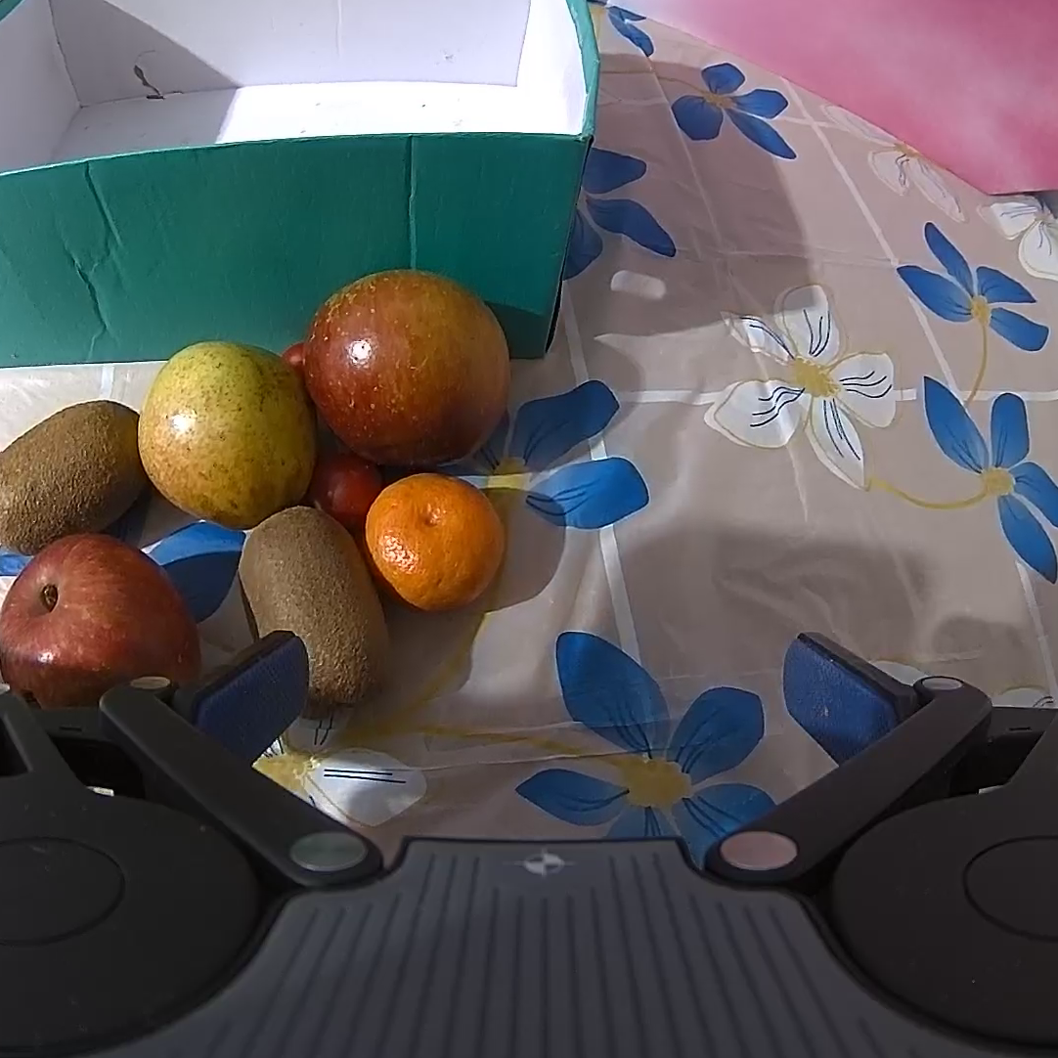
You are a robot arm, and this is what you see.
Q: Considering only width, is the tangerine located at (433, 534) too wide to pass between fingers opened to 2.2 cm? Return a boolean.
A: true
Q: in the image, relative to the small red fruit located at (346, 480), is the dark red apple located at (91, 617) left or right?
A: left
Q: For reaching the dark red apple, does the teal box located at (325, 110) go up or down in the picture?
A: down
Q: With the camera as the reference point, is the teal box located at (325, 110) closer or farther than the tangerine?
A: farther
